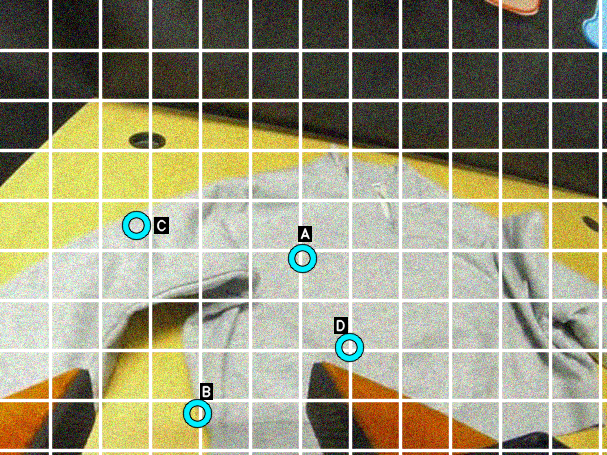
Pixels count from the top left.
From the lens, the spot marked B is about 27.8 cm away.
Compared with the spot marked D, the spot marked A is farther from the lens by 8.3 cm.
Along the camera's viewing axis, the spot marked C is 39.8 cm out.
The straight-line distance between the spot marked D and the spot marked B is 14.9 cm.
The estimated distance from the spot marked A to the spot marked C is 17.6 cm.
